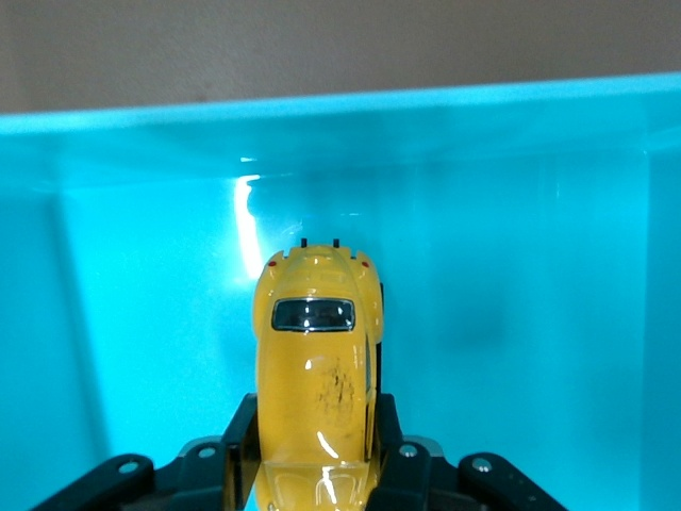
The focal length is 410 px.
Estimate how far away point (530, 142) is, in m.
0.159
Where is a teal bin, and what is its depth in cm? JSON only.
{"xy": [514, 210], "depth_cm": 18.6}
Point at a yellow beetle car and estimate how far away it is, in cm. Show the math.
Pixel: (317, 308)
Opposite edges: (256, 375), (376, 375)
Apparent size = 376 − 256 = 120 px
Real size ≈ 4.0 cm
Depth = focal length × real size / apparent size = 410 × 4.0 / 120 = 13.7 cm
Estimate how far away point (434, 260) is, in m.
0.188
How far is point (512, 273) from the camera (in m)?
0.190
